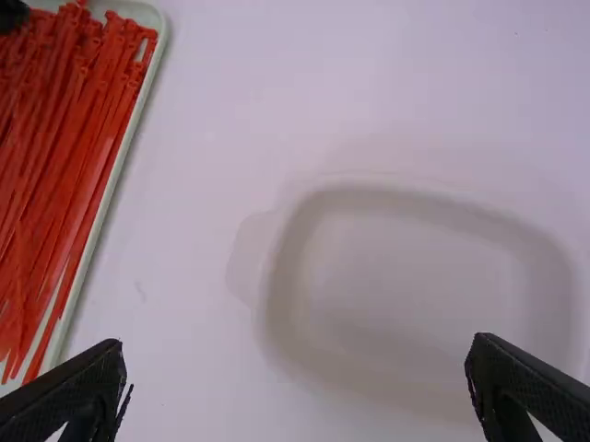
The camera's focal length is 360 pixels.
The distance between the camera and the white dish at pixel <415, 285> comes out to 256 mm.
Out of the spot at pixel <501, 327> and the spot at pixel <267, 94>, the one further from the camera is the spot at pixel <267, 94>.
The spot at pixel <404, 349> lies at roughly 249 mm from the camera.
A string stretched from the spot at pixel <143, 96> to the white dish at pixel <415, 285> would measure 273 mm.
